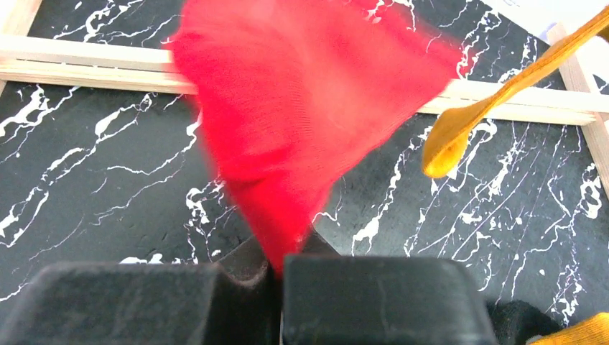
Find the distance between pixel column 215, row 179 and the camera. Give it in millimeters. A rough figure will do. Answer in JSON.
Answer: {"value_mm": 262}
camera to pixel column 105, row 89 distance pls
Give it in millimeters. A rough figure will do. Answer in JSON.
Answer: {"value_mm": 272}
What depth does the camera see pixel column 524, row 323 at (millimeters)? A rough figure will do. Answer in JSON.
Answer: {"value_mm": 249}
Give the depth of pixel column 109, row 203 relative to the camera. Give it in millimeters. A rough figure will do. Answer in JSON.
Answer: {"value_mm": 241}
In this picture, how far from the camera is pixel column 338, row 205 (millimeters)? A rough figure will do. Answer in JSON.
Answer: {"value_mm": 273}
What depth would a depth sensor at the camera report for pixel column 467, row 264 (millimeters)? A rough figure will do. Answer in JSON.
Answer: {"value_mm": 275}
